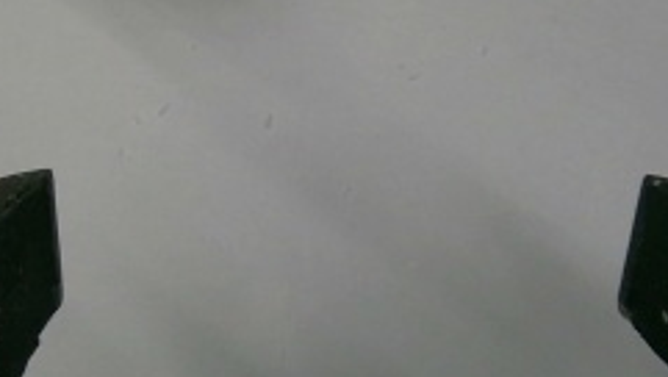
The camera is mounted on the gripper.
Tell me the distance from the camera to the spot at pixel 547,303.
A) 16 centimeters
B) 31 centimeters
C) 4 centimeters
D) 8 centimeters
A
Is the spot at pixel 189,106 at a shallower depth than the spot at pixel 248,292?
A) Yes
B) No
B
What distance separates the spot at pixel 192,237 from the camera?
A) 44 centimeters
B) 17 centimeters
C) 27 centimeters
D) 10 centimeters
B
Depth to the spot at pixel 286,342, please.
A) 21 centimeters
B) 15 centimeters
B
From the camera, how far is the spot at pixel 552,12?
A) 34 centimeters
B) 21 centimeters
C) 8 centimeters
D) 13 centimeters
B
In the actual world, the spot at pixel 552,12 is how far from the spot at pixel 286,342?
A) 15 centimeters
B) 31 centimeters
C) 3 centimeters
D) 7 centimeters
A
Guess how far the spot at pixel 145,303 is from the lens.
A) 34 centimeters
B) 15 centimeters
B
Work out how far the spot at pixel 192,237 is from the spot at pixel 189,106. (Unit: cm) A rough figure will do.
5 centimeters.
